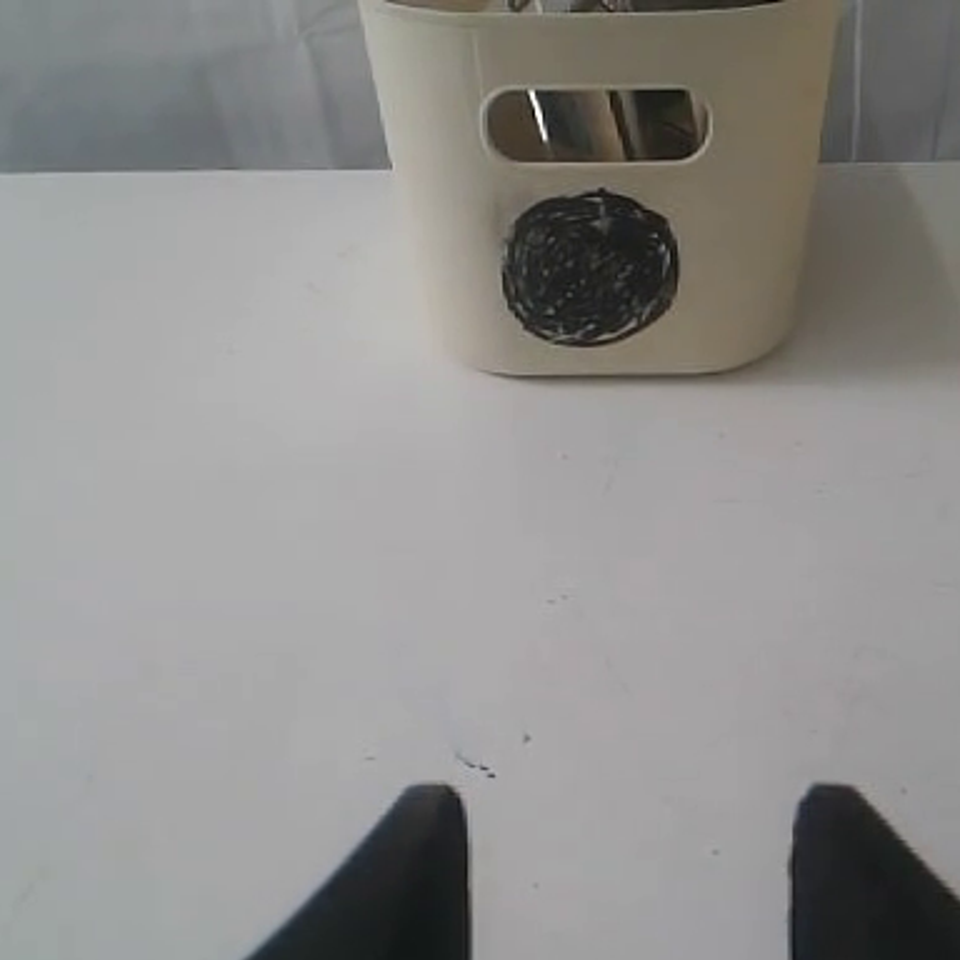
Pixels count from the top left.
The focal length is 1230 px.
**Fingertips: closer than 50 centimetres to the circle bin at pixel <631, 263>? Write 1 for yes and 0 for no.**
1

